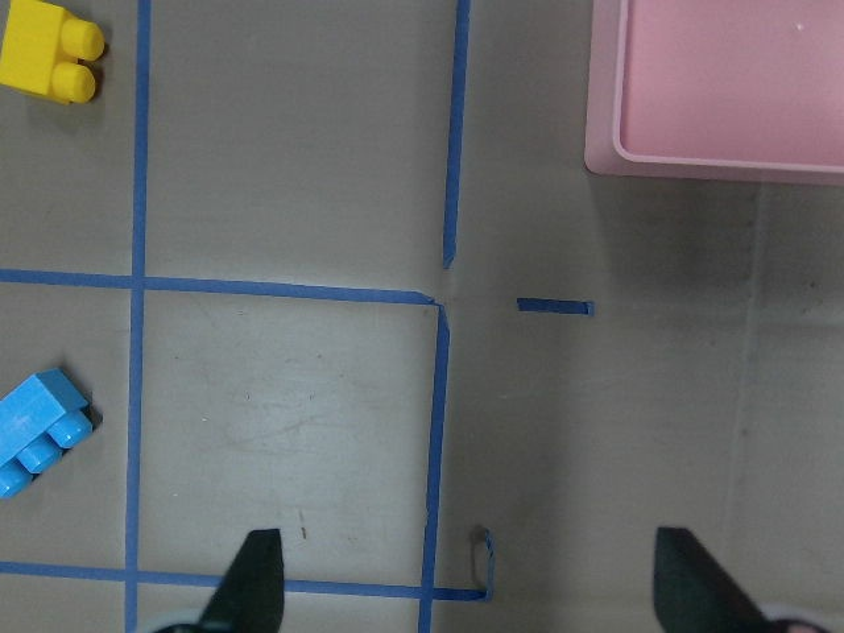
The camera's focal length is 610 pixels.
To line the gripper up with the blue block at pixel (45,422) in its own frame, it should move 29.7 centimeters to the left and 5.2 centimeters down.
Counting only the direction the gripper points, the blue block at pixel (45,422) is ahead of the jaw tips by 28.6 centimeters.
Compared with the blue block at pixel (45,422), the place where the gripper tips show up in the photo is lower.
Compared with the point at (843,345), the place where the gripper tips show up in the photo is lower.
